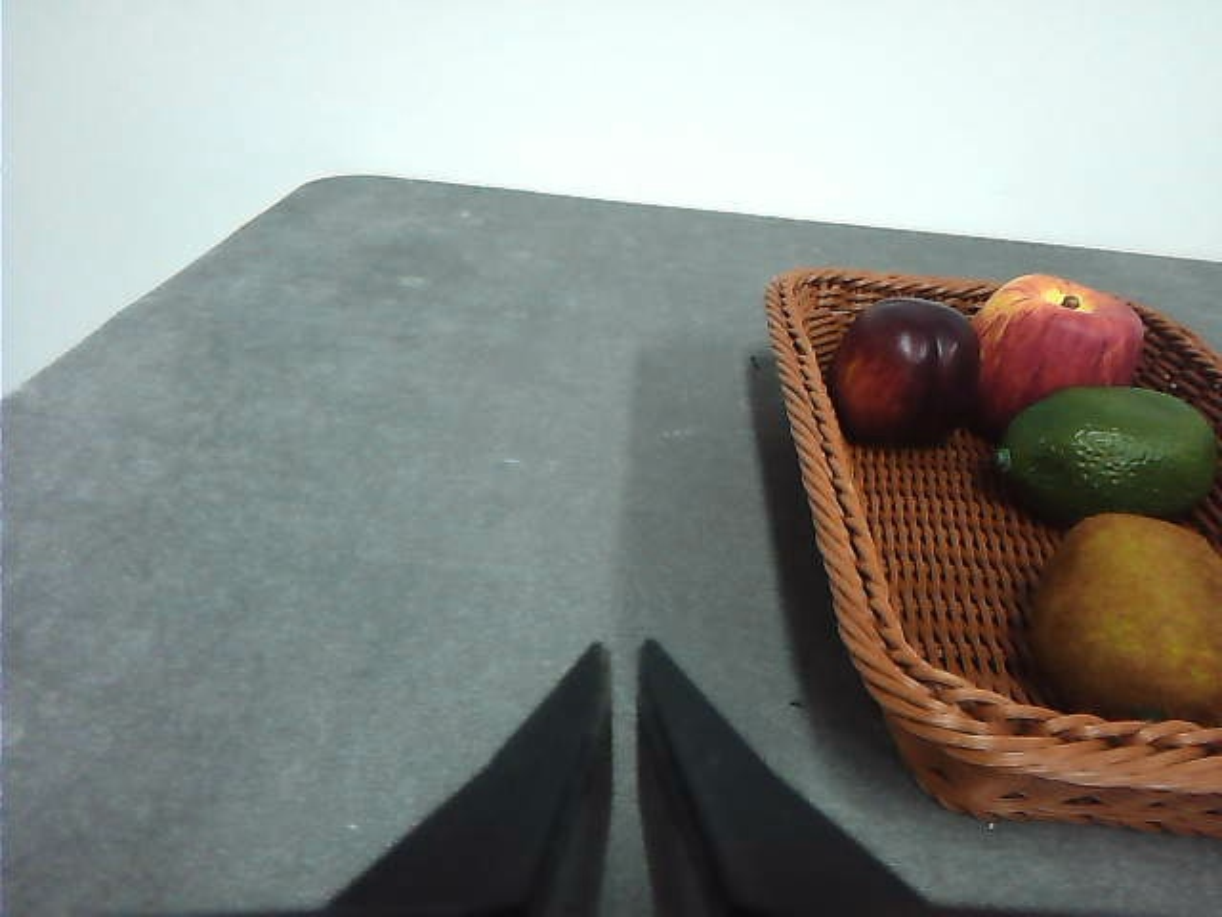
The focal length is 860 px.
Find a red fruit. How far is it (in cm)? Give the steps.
Pixel: (905, 363)
Edge pixels: (905, 298), (905, 442)
Span in the image = 442 - 298 = 144 px
Physical span: about 6.2 cm
Distance = focal length * physical span / span in the image = 860 * 6.2 / 144 = 37.0 cm
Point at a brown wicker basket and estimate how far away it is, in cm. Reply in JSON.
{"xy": [930, 558], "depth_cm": 32.9}
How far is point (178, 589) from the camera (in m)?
0.30
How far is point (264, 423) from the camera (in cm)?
39.0
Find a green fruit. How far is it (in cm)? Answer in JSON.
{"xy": [1093, 449], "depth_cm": 32.5}
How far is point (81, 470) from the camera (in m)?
0.35
